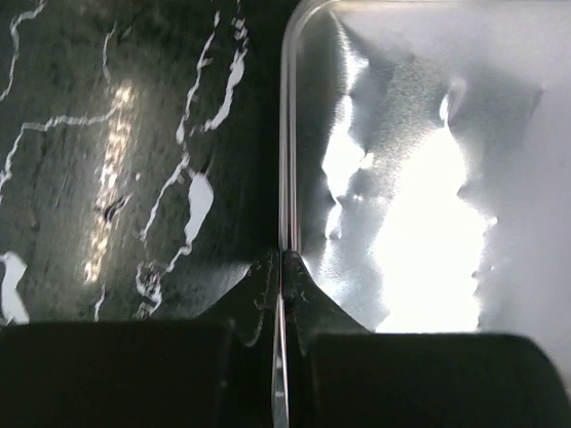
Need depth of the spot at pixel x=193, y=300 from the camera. Approx. 15.6 centimeters.
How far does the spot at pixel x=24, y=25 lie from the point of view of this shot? Approx. 11.7 centimeters.
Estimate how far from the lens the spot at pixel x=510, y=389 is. Approx. 3.1 centimeters.
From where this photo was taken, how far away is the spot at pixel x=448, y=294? Approx. 16.7 centimeters.
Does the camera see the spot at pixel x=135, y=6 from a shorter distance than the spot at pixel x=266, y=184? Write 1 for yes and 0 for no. 1
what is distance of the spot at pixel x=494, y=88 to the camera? Approx. 13.7 centimeters.
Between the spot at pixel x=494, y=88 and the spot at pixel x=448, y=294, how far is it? Approx. 8.3 centimeters.
